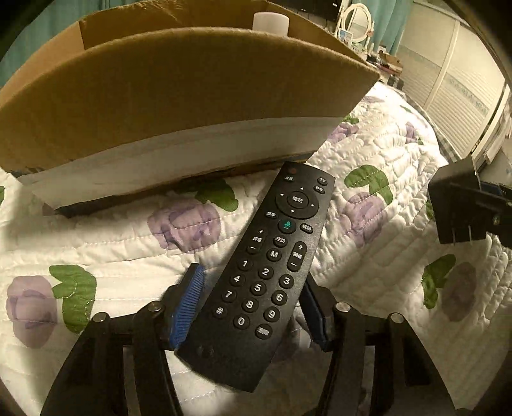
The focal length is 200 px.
**pos of the black remote control relative to cam, x right, y down, z forward, in cm**
-0.6, 5.2, 7.4

